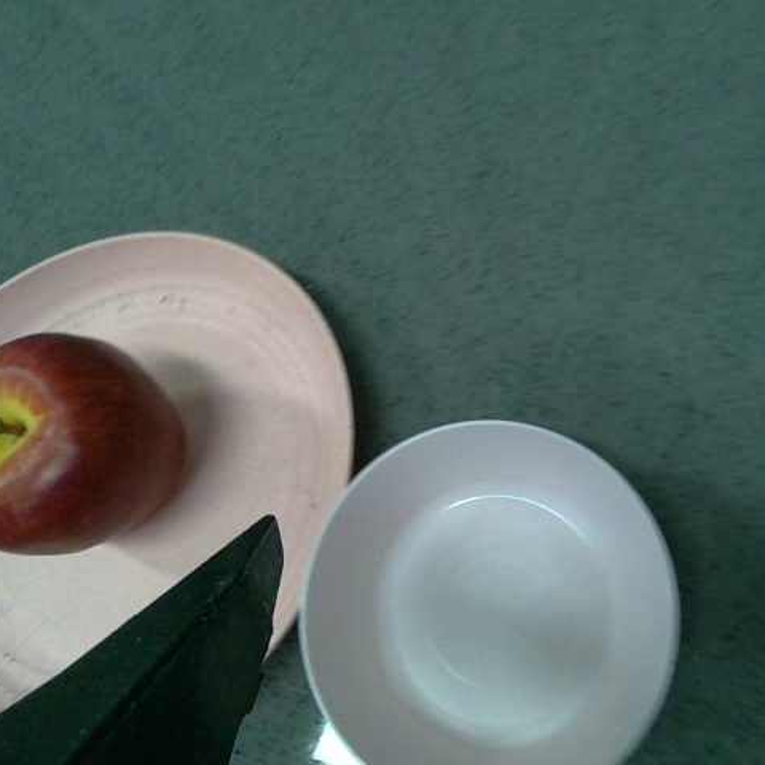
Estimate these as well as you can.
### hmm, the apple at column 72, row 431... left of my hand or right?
left

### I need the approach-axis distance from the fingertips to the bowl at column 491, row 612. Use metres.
about 0.090 metres

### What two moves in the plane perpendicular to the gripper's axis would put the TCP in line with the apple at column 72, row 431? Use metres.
left by 0.143 metres and down by 0.047 metres

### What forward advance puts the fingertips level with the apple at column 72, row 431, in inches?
about 3.9 inches

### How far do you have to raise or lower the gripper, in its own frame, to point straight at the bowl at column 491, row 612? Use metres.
down by 0.124 metres

